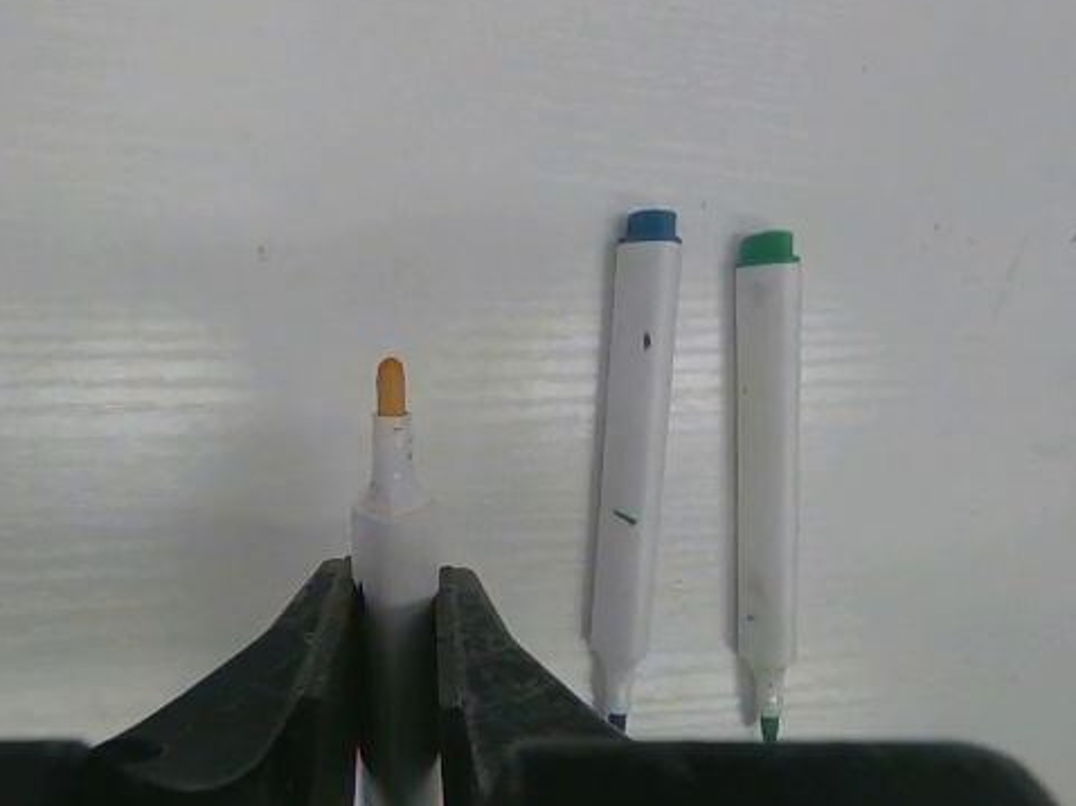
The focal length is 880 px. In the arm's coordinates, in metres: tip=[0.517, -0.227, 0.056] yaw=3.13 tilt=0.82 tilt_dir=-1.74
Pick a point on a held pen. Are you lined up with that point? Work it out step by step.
Held pen: pixel (397, 525)
Spot straight below the gripper: (401, 579)
Offset right in the picture: about -0.003 m
Offset up in the picture: about 0.013 m
Picture right, in the arm's axes = (cos(yaw), sin(yaw)) = (cos(3.13), sin(3.13)) = (-1.000, 0.012)
Picture up, in the arm's axes = (-sin(yaw), cos(yaw)) = (-0.012, -1.000)
Move = offset right * picture right + offset up * picture up = -0.003 * (-1.000, 0.012) + 0.013 * (-0.012, -1.000) = (0.003, -0.013) m
New position = tip + move = (0.517, -0.227) + (0.003, -0.013) = (0.520, -0.240) m
Length of the move = sqrt(0.003^2 + (-0.013)^2) = 0.013 m
Lined up (within 0.02 m)? 0.013 < 0.02, so yes
